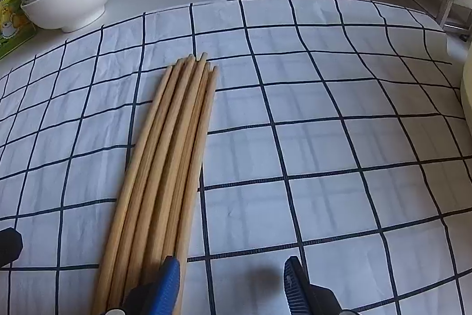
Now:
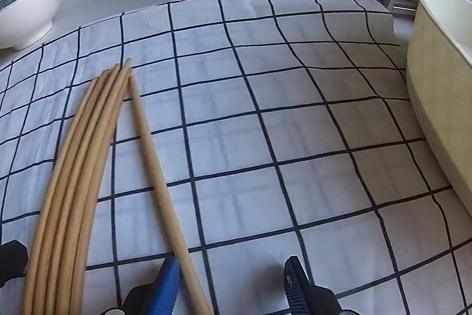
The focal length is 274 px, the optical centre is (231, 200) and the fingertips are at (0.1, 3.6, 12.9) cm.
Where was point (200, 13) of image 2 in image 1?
[273, 13]
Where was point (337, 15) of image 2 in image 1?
[398, 30]
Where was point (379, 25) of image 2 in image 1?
[435, 43]
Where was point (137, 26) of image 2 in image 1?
[208, 18]
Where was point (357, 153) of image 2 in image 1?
[425, 165]
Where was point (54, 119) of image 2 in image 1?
[123, 103]
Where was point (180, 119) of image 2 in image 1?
[267, 117]
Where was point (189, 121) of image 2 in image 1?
[275, 120]
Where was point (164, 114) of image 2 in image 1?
[248, 111]
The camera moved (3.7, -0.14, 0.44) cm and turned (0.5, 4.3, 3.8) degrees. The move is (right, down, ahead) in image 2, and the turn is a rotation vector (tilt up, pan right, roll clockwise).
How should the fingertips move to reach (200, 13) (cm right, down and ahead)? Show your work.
Match in image 1: (273, 13)
Lens distortion: too large to triangulate
Estimated depth ≈ 19.5 cm
Right of the camera ≈ -2.6 cm
Down from the camera ≈ -16.1 cm
Offset = (right, down, depth) − fingertips = (-2.6, -16.1, 19.5) − (0.1, 3.6, 12.9) = (-2.7, -19.7, 6.6) cm
Is that point where the fingertips would close? no
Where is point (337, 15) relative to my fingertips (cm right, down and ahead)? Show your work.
Match in image 1: (398, 30)
Lens distortion: too large to triangulate
Estimated depth ≈ 19.3 cm
Right of the camera ≈ 9.6 cm
Down from the camera ≈ -16.7 cm
Offset = (right, down, depth) − fingertips = (9.6, -16.7, 19.3) − (0.1, 3.6, 12.9) = (9.5, -20.3, 6.4) cm
Is that point where the fingertips would close? no
